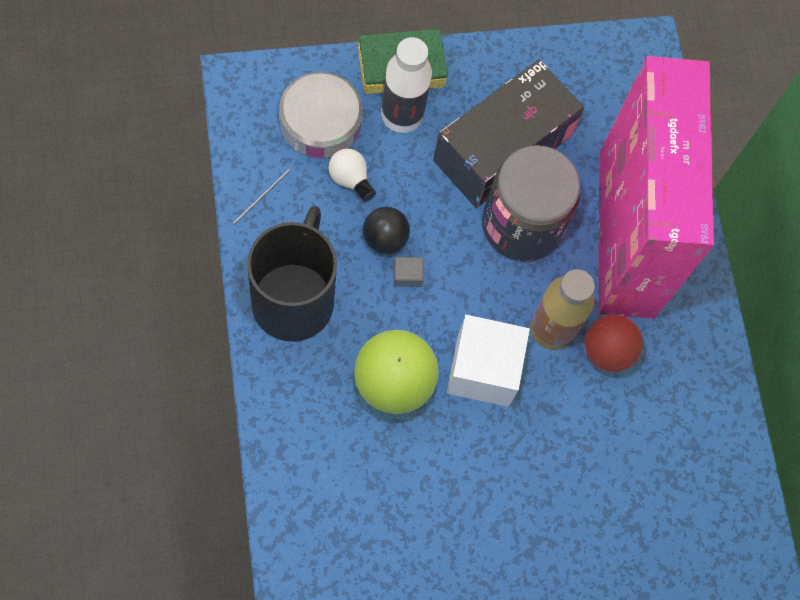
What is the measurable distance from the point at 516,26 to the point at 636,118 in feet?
3.561

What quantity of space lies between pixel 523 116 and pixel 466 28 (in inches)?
38.38

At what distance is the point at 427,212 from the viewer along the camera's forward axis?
1376mm

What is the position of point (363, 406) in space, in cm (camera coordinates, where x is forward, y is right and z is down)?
(130.4, -3.5, 10.3)

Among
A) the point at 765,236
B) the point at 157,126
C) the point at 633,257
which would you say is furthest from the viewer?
the point at 157,126

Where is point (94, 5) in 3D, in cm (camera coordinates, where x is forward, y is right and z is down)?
(224.2, -51.0, -49.1)

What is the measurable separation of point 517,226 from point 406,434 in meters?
0.227

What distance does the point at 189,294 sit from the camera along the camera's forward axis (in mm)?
2089

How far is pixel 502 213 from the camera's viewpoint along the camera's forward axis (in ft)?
4.217

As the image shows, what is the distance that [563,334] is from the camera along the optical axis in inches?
50.72

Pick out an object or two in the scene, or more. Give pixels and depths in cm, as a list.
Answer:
- ball (613, 343): 128.6 cm

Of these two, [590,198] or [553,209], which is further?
[590,198]

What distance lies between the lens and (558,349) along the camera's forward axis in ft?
4.387

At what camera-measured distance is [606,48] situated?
4.770ft

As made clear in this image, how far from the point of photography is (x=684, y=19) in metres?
2.315

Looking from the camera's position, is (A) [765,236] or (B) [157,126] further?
(B) [157,126]

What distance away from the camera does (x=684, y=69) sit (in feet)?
3.988

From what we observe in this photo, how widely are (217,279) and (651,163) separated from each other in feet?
3.452
